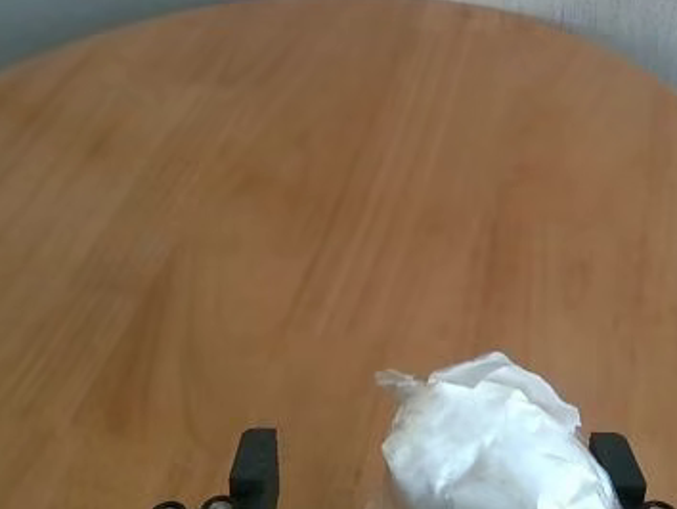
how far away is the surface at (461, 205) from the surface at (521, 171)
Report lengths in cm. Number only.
3.8
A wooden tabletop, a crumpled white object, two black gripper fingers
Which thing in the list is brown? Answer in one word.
Tabletop
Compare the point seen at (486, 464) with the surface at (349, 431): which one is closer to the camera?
point seen at (486, 464)
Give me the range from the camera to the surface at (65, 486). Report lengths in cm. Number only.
30.9
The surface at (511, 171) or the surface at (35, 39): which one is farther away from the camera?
surface at (35, 39)
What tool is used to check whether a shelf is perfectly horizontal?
A spirit level
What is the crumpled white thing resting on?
It is resting on a wooden surface with a curved edge.
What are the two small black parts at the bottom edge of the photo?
They are the fingers of the gripper.
